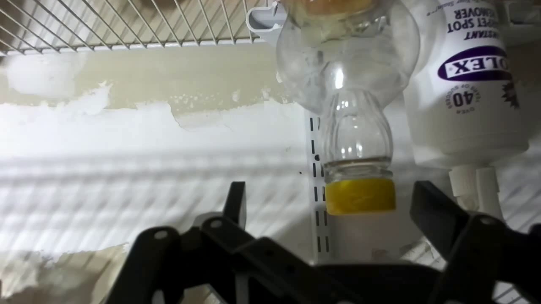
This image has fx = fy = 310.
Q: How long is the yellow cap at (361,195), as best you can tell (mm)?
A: 34
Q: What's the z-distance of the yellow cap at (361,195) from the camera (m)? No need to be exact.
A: 0.15
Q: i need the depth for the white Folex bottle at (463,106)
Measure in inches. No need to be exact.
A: 9
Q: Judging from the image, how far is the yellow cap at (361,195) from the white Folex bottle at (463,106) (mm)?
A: 139
